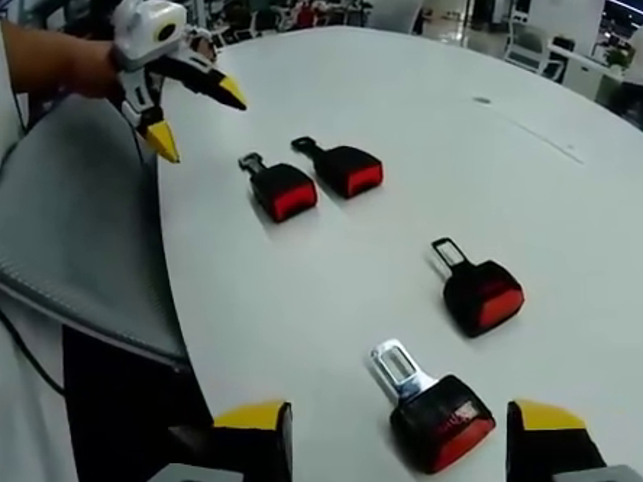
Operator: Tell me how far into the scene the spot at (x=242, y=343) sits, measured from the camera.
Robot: 21.8 centimetres
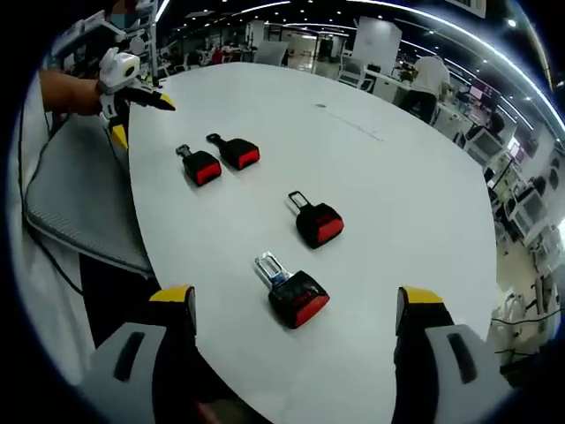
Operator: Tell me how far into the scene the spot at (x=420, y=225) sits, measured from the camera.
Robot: 27.7 centimetres
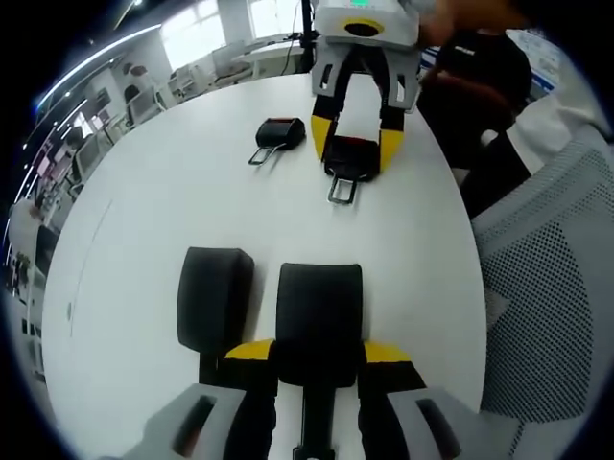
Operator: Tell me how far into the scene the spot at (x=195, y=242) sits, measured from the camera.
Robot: 16.7 centimetres
